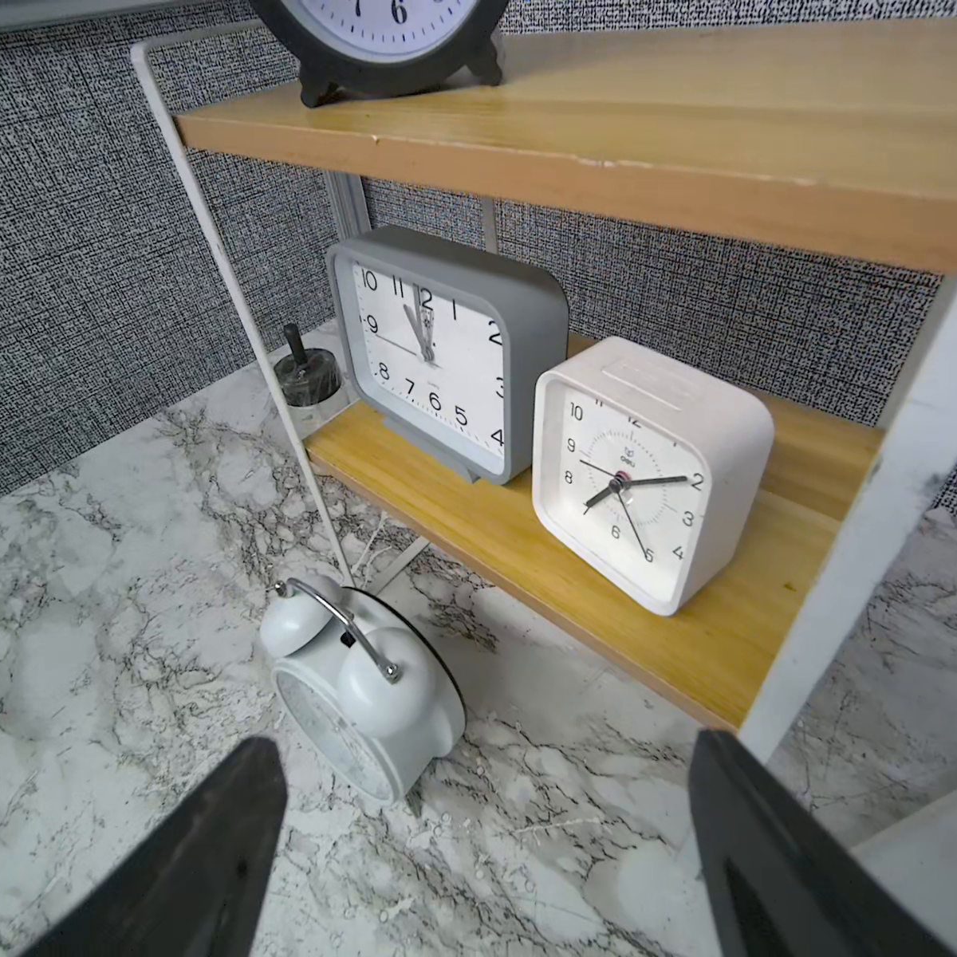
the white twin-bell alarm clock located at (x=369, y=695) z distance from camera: 263mm
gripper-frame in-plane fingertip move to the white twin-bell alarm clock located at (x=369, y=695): left: 59mm, down: 124mm
